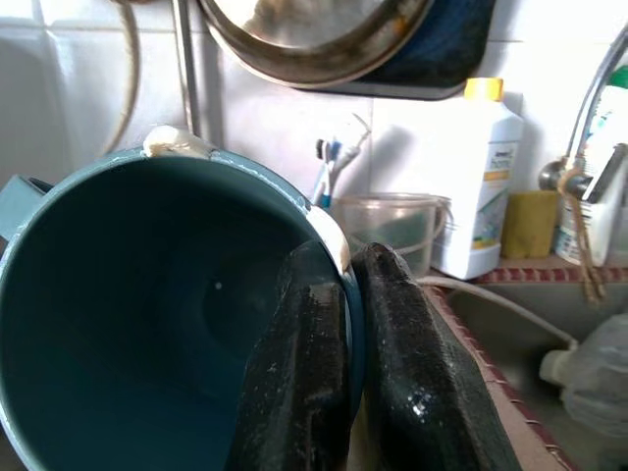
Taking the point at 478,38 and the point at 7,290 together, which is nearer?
the point at 7,290

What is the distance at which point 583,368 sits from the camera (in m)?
0.455

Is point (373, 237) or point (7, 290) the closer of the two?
point (7, 290)

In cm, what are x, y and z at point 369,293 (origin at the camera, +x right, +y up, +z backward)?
(1.0, -1.1, -7.5)

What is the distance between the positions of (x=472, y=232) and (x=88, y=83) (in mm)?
473

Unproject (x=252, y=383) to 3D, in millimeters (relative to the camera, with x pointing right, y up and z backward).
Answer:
(-9, -22, -59)

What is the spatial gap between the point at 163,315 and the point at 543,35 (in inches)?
21.41

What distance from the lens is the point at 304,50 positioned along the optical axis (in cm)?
39.8

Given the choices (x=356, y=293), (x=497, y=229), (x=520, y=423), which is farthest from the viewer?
(x=497, y=229)

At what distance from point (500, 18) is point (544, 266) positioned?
0.312 metres

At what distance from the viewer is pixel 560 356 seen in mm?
487

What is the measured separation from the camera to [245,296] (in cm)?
15.5

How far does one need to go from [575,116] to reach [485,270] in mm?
238

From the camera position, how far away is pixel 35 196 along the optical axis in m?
0.083

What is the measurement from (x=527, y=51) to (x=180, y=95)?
16.70 inches

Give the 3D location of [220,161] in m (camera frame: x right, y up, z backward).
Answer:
(-0.019, 0.014, -0.077)

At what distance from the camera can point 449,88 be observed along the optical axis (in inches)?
18.02

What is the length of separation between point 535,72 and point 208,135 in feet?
1.355

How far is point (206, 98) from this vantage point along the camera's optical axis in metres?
0.471

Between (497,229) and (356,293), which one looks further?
(497,229)

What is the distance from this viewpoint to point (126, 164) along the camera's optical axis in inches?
3.19

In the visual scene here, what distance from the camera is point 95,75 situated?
45.7 centimetres

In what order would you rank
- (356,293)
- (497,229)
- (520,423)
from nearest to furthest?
(356,293), (520,423), (497,229)
